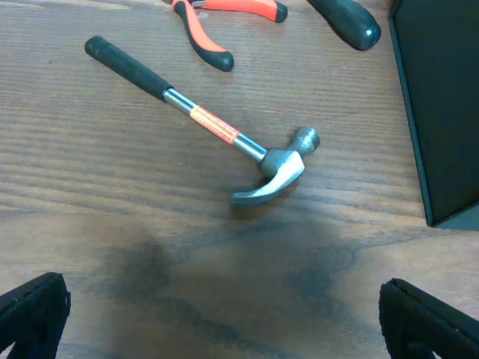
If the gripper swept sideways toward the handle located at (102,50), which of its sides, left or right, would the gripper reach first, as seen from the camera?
right

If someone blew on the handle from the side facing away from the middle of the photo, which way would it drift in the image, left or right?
right

